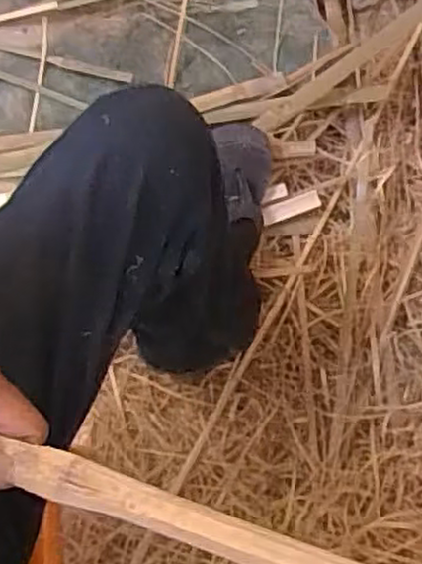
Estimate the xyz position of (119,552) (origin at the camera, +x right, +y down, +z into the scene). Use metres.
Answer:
(-0.098, 0.288, 0.770)

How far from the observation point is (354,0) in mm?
1183

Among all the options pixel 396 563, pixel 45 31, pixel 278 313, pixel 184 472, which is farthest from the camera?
pixel 45 31

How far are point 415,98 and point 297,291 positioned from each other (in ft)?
1.310

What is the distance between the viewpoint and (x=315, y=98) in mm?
958

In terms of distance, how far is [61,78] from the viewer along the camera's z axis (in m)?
0.955

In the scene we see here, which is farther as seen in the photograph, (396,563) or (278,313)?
(278,313)

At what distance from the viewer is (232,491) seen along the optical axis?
76.9cm

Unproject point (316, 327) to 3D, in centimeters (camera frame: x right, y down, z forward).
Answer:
(13.0, 5.5, 87.6)

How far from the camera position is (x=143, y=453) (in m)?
0.837

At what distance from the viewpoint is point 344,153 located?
1.001 meters

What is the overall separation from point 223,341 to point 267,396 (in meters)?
0.080

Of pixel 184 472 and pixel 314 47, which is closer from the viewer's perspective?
pixel 184 472

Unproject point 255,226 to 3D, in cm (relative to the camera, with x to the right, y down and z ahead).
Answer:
(5.4, -6.8, 86.7)

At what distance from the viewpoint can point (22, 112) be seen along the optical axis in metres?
0.952

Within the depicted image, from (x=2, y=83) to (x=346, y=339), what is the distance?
1.844 feet

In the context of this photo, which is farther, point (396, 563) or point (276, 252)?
point (276, 252)

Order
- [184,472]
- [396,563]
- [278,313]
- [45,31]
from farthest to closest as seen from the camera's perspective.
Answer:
1. [45,31]
2. [278,313]
3. [184,472]
4. [396,563]

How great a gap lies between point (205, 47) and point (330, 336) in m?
0.437

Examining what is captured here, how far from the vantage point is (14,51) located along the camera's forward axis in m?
0.978

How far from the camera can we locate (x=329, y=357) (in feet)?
2.818

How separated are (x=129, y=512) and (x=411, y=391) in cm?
55.8

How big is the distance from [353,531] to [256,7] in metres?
0.735
